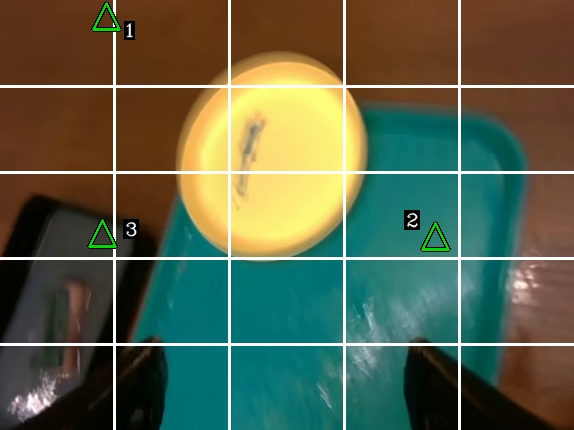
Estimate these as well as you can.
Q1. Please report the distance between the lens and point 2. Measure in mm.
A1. 306

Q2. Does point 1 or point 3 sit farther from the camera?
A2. point 1

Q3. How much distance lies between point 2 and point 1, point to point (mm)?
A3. 533

